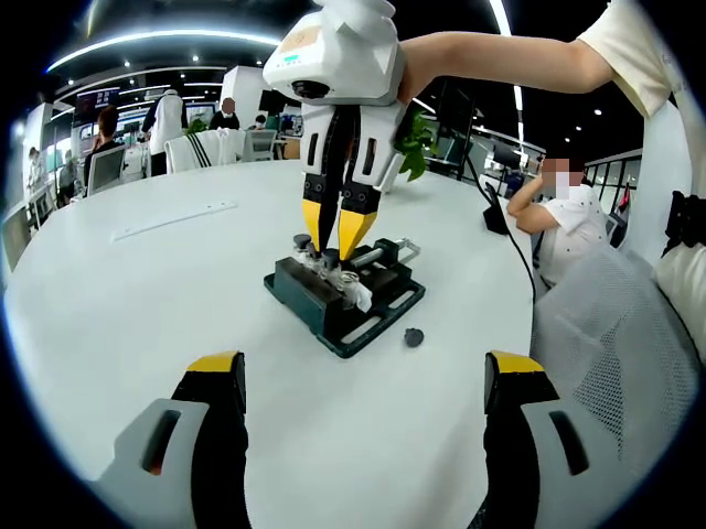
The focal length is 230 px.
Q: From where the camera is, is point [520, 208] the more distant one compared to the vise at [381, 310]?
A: yes
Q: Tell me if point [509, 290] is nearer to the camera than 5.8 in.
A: no
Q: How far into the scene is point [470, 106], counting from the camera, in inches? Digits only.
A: 64.0
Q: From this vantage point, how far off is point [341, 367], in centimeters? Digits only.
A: 17.6
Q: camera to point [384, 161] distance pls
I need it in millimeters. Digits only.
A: 153
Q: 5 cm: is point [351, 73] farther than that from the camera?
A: yes
